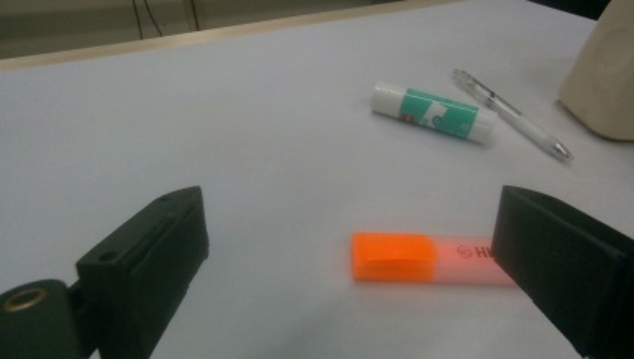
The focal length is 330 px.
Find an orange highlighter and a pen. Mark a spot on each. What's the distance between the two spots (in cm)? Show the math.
Orange highlighter: pixel (395, 258), depth ~ 16.2 cm
Pen: pixel (545, 139), depth ~ 25.2 cm
Offset in the image plane ~ 15.6 cm
Depth offset = 25.2 - 16.2 = 9.0 cm
Distance = sqrt(offset in the image plane**2 + depth offset**2) = sqrt(15.6**2 + 9.0**2) = 18.0 cm
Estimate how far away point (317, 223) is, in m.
0.19
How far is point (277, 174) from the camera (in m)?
0.22
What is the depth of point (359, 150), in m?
0.24
